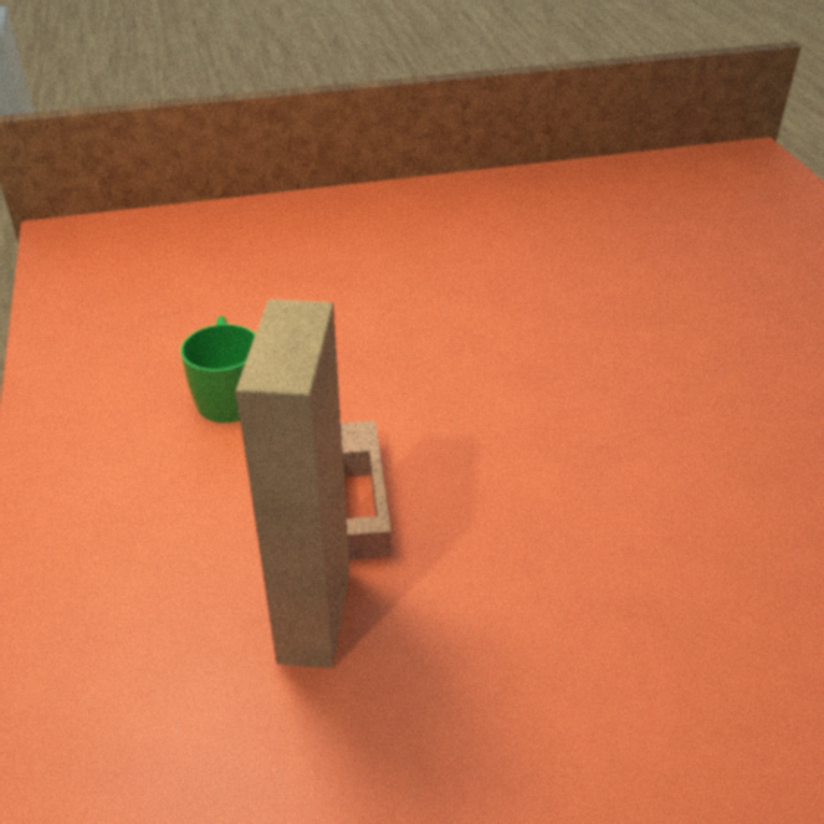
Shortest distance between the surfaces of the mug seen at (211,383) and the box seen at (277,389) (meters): 0.182
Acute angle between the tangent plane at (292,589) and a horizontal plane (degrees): 90
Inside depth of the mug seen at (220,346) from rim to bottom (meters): 0.059
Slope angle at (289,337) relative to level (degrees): 0
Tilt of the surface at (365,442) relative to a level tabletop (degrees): 0
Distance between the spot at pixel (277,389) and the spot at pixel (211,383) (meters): 0.340
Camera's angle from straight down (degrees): 50
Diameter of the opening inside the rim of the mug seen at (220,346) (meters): 0.066
